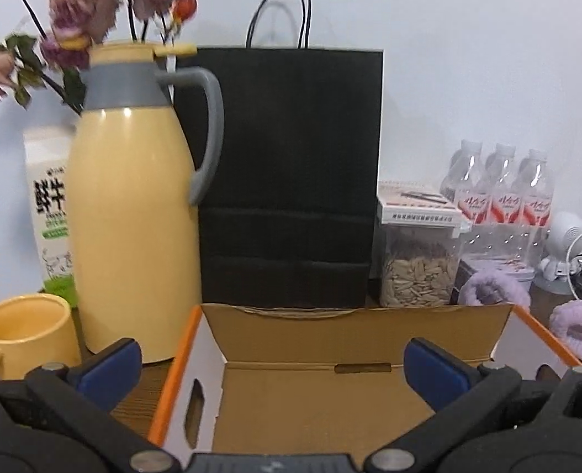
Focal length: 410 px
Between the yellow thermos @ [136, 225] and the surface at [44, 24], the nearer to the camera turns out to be the yellow thermos @ [136, 225].
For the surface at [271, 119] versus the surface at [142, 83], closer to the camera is the surface at [142, 83].
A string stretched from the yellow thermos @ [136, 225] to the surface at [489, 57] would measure fifty-six centimetres.
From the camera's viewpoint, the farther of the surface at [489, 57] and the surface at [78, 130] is the surface at [489, 57].
